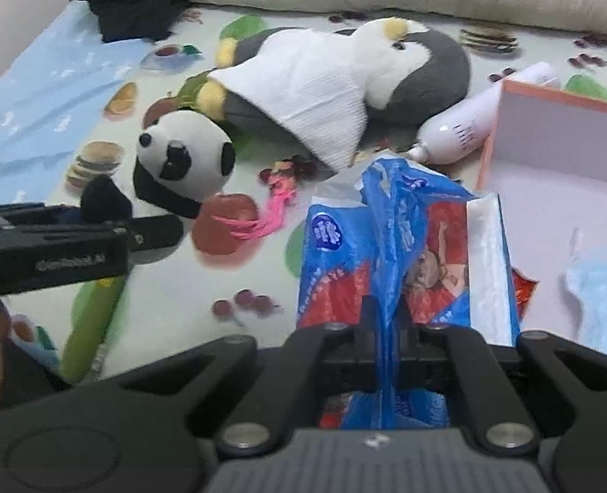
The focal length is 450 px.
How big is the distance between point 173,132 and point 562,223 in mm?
403

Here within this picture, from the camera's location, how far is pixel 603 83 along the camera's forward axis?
514mm

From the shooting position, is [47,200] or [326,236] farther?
[47,200]

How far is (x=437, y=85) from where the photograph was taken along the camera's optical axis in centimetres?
45.9

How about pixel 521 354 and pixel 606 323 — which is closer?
pixel 521 354

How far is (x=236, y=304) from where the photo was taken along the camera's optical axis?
460mm

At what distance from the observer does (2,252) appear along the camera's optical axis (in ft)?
0.513

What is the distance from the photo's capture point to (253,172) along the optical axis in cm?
54.6

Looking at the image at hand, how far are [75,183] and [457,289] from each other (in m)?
0.602

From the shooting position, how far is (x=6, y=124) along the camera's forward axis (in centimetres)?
71.6

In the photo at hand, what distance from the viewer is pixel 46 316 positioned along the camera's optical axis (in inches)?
19.51

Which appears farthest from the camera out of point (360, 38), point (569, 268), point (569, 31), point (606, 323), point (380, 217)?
point (569, 31)

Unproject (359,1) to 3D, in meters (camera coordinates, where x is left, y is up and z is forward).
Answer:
(-0.078, 0.383, 0.631)

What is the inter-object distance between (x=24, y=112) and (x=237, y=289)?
0.609 meters

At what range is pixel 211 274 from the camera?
19.06 inches

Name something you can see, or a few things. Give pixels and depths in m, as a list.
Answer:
- panda (183, 162): 0.242 m
- bottle (463, 129): 0.462 m
- bed (37, 107): 0.717 m
- tissue pack (408, 259): 0.142 m
- mask (603, 301): 0.366 m
- penguin (408, 76): 0.456 m

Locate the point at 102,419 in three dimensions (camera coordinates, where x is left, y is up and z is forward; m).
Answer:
(0.032, -0.027, 0.062)

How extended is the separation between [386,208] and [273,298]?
0.318 metres
